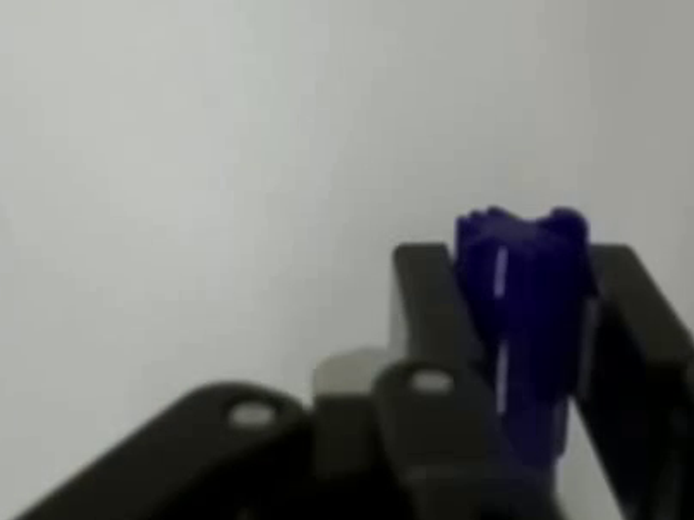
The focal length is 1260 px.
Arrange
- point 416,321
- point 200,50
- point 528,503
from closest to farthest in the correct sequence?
point 528,503 < point 416,321 < point 200,50

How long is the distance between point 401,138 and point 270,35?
46 mm

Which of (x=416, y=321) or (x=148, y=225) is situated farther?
(x=148, y=225)

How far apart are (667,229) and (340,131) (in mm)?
90

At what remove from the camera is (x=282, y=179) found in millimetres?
348

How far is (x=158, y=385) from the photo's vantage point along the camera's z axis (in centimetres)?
35.9

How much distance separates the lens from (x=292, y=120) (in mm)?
346

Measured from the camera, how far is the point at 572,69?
0.333 metres

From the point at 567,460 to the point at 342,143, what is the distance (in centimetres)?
10.4

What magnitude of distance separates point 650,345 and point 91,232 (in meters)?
0.242

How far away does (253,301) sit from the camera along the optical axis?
13.87 inches

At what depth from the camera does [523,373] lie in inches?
6.36

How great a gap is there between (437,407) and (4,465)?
27.1 centimetres

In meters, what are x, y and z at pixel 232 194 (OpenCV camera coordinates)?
(-0.032, -0.018, 0.351)

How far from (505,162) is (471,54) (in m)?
0.030

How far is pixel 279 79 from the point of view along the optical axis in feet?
1.133

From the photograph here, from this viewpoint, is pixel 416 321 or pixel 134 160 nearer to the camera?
pixel 416 321

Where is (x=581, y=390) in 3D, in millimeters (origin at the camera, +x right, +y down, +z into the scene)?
(31, 17, 170)

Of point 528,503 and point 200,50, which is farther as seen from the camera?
point 200,50

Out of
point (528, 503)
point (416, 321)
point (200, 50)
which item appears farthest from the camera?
point (200, 50)

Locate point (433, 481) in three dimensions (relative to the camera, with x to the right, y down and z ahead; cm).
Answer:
(0.7, 1.8, 10.6)

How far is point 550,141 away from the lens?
335 millimetres

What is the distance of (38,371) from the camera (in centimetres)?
36.5
